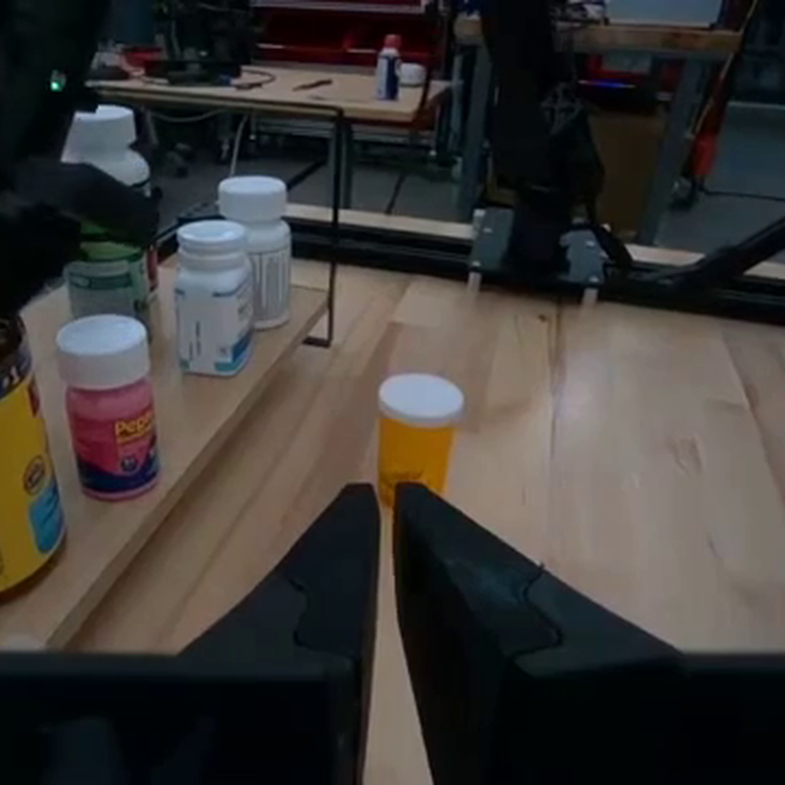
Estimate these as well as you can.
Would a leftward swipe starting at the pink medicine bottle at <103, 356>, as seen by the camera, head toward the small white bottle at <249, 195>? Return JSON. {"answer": "no"}
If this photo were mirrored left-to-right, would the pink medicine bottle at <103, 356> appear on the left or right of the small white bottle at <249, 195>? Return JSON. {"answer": "right"}
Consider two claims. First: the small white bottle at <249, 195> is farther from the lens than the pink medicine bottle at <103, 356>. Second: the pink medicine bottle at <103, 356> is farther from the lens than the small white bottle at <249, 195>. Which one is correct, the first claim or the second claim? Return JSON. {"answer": "the first claim"}
